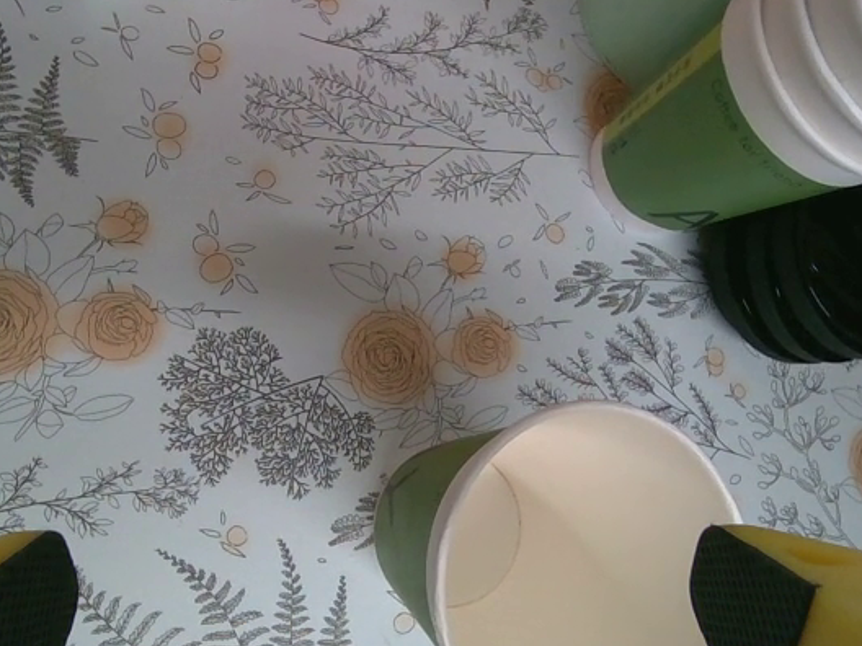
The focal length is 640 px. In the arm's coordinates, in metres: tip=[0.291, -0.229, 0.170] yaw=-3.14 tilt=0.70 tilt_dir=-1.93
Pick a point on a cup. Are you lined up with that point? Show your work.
Cup: pixel (536, 544)
Going straight down, the gripper lands at: (263, 494)
Offset right in the picture: about 0.106 m
Offset up in the picture: about -0.022 m
Picture right, in the arm's axes = (cos(yaw), sin(yaw)) = (cos(-3.14), sin(-3.14)) = (-1.000, -0.002)
Picture up, in the arm's axes = (-sin(yaw), cos(yaw)) = (0.002, -1.000)
Move = offset right * picture right + offset up * picture up = 0.106 * (-1.000, -0.002) + (-0.022) * (0.002, -1.000) = (-0.106, 0.022) m
Target = tip + move = (0.291, -0.229) + (-0.106, 0.022) = (0.185, -0.207) m
Length of the move = sqrt((-0.106)^2 + 0.022^2) = 0.108 m
Lined up (within 0.02 m)? 0.108 >= 0.02, so no
